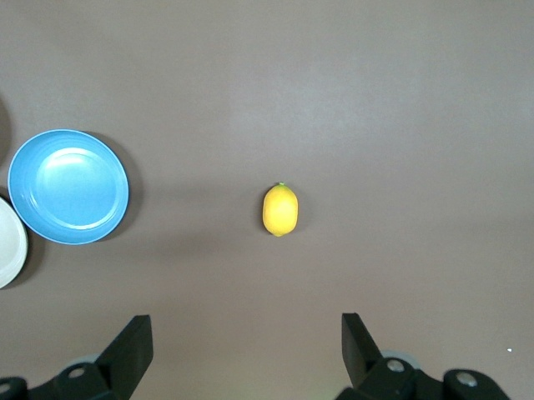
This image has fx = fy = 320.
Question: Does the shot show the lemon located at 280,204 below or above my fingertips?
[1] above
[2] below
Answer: 1

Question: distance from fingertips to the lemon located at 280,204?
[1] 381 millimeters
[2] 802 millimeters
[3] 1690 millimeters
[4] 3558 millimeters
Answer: 1

